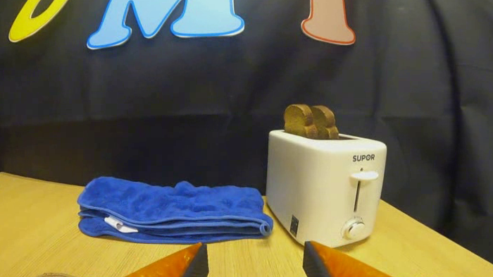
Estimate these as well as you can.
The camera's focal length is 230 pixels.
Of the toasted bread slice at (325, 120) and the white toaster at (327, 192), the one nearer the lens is the white toaster.
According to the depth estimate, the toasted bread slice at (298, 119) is 34.4cm from the camera.
